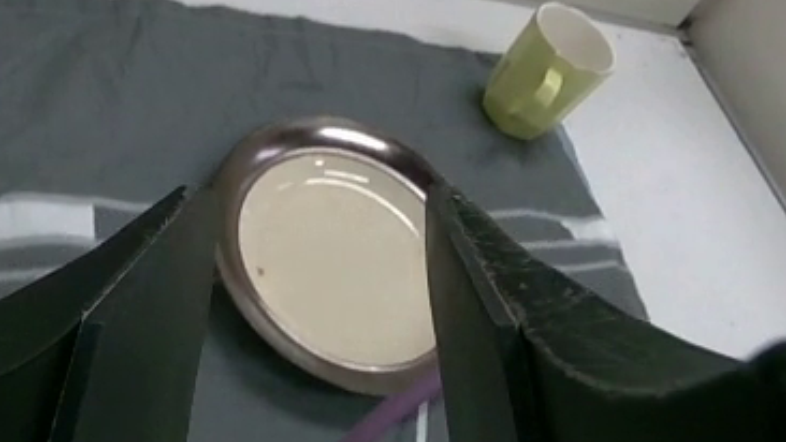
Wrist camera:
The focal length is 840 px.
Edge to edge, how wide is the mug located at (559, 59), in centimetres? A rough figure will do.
To grasp the mug located at (559, 59), the gripper must open about 8 centimetres.
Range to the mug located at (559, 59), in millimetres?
Relative to the camera, the mug located at (559, 59) sits at a depth of 697 millimetres.
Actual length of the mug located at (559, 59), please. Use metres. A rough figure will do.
The actual length of the mug located at (559, 59) is close to 0.13 metres.
